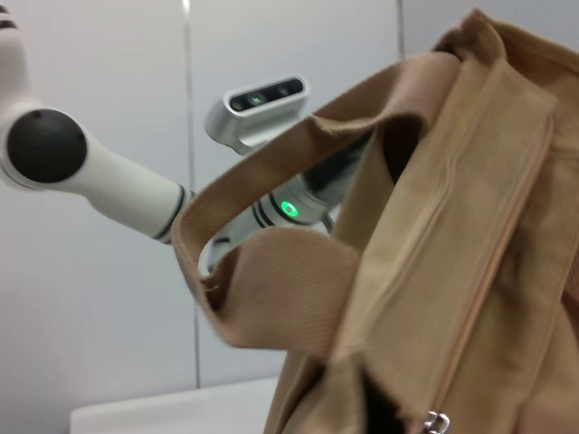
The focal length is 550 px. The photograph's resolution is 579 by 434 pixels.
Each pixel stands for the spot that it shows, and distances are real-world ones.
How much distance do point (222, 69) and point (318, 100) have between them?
17.0 centimetres

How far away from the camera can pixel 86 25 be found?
0.845 metres

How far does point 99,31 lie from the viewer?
33.44 inches

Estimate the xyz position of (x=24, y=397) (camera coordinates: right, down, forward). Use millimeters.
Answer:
(-404, 269, 826)

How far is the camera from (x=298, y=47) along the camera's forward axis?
931 millimetres

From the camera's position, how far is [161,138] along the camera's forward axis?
87.3cm

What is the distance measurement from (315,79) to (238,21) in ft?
0.515

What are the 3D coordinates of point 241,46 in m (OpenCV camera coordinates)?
(-0.089, -0.283, 0.907)

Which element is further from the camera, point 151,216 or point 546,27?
point 546,27

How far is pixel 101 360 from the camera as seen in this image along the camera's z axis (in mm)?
848

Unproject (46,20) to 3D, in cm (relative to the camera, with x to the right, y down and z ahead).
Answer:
(-37.4, -29.7, 83.2)

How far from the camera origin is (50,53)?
32.87 inches

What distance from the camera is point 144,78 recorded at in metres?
0.866

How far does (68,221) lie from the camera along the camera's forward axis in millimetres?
828

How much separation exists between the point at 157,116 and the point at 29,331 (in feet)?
1.243

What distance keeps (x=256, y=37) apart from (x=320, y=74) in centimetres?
12.4

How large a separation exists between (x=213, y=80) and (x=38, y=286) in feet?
1.371

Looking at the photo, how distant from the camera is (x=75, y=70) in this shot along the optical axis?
2.767 ft

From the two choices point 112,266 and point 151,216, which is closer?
point 151,216

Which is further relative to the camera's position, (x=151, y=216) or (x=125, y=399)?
(x=125, y=399)
